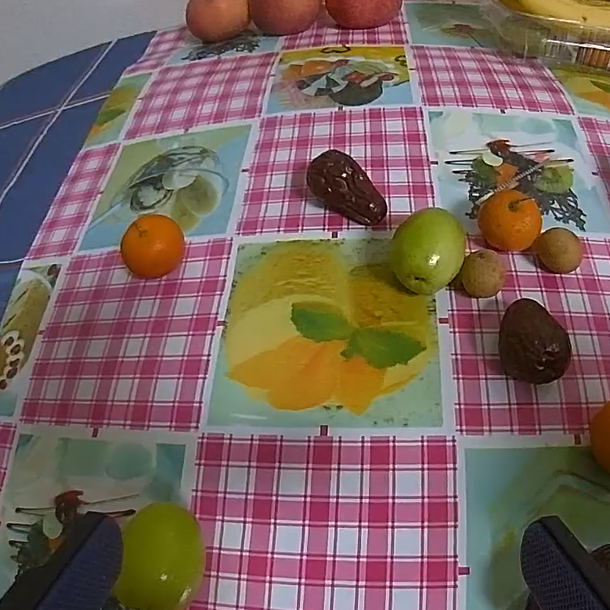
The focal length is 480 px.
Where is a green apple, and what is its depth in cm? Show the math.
Location: (428, 246)
Edges: (401, 223), (455, 277)
Span in the image = √((455 − 401)² + (277 − 223)²) = 76 px
Actual span ≈ 3.8 cm
Distance = focal length × actual span ÷ span in the image = 480 × 3.8 ÷ 76 = 24.0 cm
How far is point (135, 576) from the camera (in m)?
0.170
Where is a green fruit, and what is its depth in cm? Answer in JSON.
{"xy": [163, 546], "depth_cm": 17.6}
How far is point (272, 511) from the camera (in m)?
0.211
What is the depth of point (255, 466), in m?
0.221
